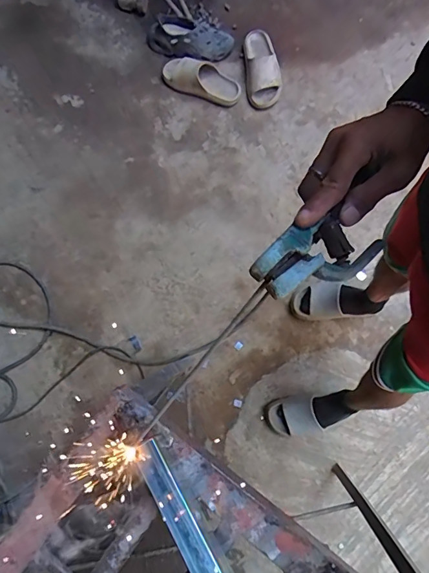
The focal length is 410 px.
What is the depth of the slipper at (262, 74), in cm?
153.6
